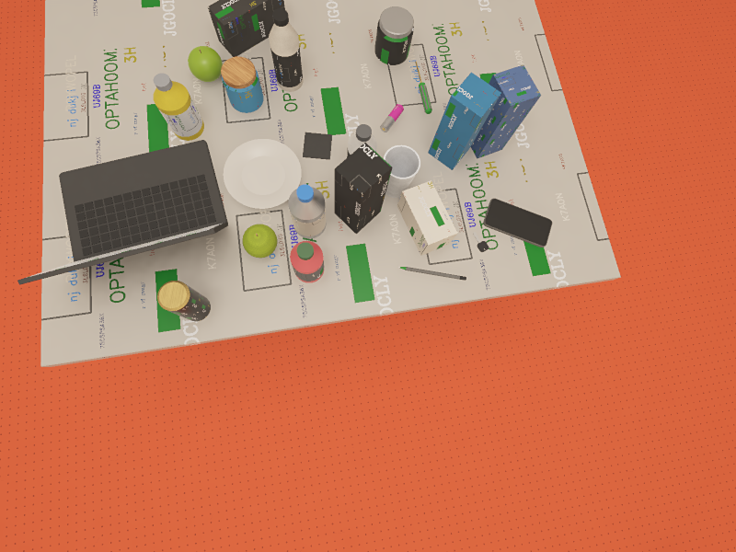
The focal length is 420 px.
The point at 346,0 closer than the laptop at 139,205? Nope.
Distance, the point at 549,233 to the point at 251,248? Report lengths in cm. roughly 64 cm
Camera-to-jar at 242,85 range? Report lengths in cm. Maybe 87 cm.
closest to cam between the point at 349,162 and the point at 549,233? Going with the point at 349,162.
